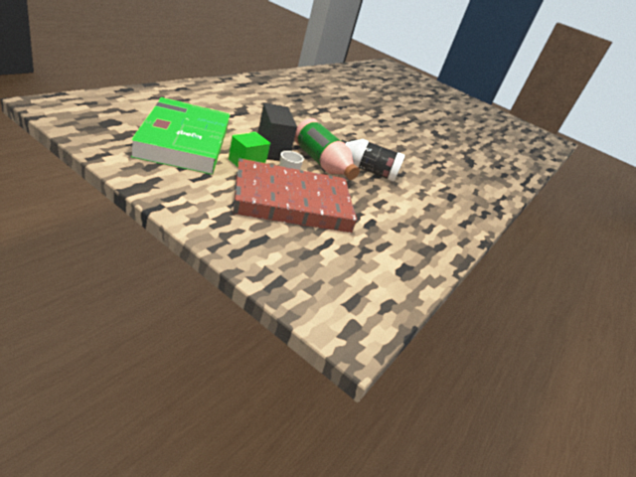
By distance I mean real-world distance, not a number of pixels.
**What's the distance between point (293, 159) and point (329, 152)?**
77 mm.

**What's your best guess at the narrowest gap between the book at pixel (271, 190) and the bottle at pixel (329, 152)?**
12 mm.

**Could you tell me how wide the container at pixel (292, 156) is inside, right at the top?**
42 mm.

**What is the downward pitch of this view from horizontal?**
35°.

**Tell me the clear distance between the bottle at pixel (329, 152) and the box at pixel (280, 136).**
21 mm.

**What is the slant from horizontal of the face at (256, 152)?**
90°.

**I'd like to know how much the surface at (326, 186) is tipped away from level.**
0°.

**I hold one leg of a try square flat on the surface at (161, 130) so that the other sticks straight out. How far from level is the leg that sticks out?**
90°.

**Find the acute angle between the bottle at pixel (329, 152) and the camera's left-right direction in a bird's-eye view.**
56°.

